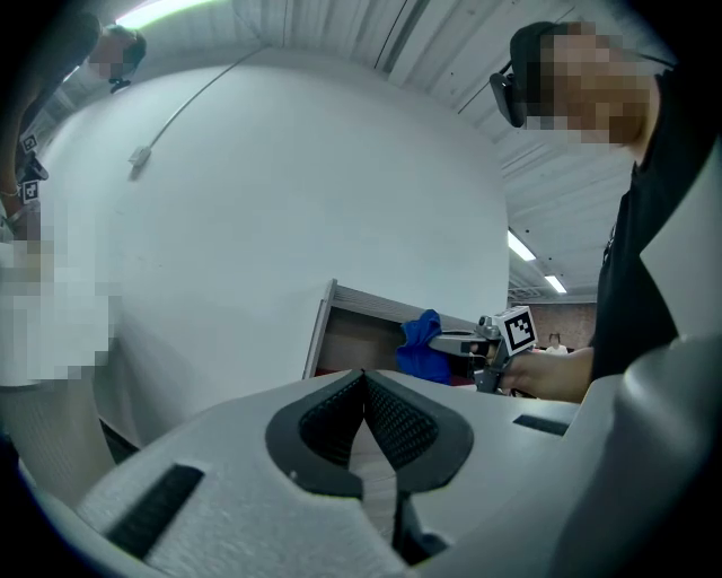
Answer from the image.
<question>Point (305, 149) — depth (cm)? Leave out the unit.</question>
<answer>52.2</answer>
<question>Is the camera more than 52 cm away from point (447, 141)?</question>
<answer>Yes.</answer>
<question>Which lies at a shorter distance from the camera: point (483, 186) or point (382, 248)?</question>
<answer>point (382, 248)</answer>
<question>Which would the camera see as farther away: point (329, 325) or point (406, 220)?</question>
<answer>point (406, 220)</answer>
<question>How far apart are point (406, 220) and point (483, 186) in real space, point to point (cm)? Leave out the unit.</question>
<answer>70.6</answer>
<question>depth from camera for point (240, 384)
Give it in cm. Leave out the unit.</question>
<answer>41.4</answer>
